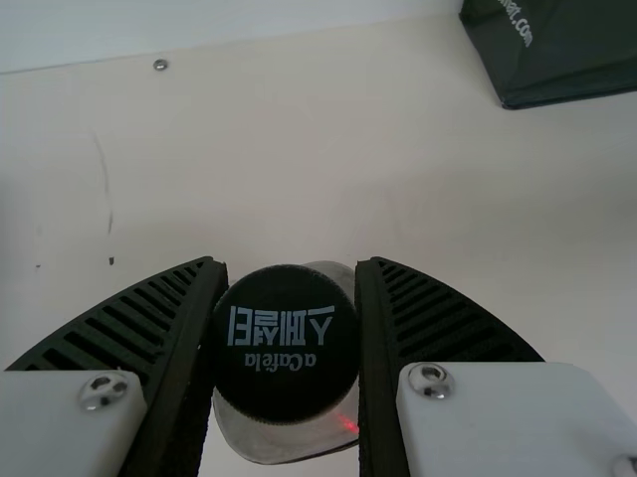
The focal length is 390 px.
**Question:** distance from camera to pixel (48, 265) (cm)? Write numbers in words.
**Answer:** thirty centimetres

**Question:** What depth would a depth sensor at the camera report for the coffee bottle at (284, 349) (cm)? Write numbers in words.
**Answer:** nine centimetres

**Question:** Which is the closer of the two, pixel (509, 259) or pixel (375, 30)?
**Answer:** pixel (509, 259)

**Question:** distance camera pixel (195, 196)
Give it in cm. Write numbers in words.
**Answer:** thirty-three centimetres

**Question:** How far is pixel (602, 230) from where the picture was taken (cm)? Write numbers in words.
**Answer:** thirty-one centimetres

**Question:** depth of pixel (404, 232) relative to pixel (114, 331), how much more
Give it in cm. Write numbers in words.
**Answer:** twenty-two centimetres

